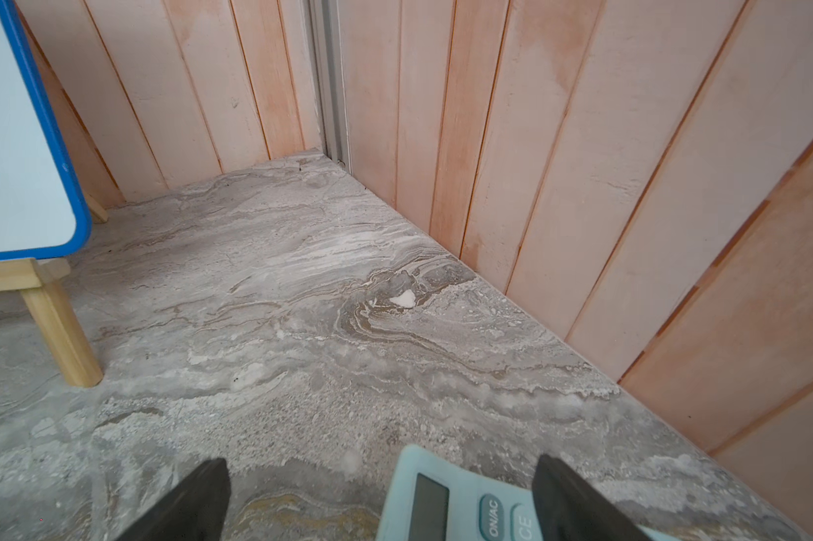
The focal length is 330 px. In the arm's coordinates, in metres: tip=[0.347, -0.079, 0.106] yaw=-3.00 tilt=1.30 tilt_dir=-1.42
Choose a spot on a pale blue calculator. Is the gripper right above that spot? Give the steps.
Pale blue calculator: at (441, 531)
Spot straight below the gripper: (394, 536)
Offset right in the picture: about 0.020 m
Offset up in the picture: about 0.003 m
Picture right, in the arm's axes = (cos(yaw), sin(yaw)) = (cos(-3.00), sin(-3.00)) = (-0.990, -0.141)
Picture up, in the arm's axes = (-sin(yaw), cos(yaw)) = (0.141, -0.990)
Move = offset right * picture right + offset up * picture up = 0.020 * (-0.990, -0.141) + 0.003 * (0.141, -0.990) = (-0.019, -0.006) m
Goal = tip + move = (0.347, -0.079) + (-0.019, -0.006) = (0.328, -0.085) m
Length of the move = sqrt((-0.019)^2 + (-0.006)^2) = 0.01992 m
Lined up (within 0.02 m)? 0.01992 < 0.02, so yes
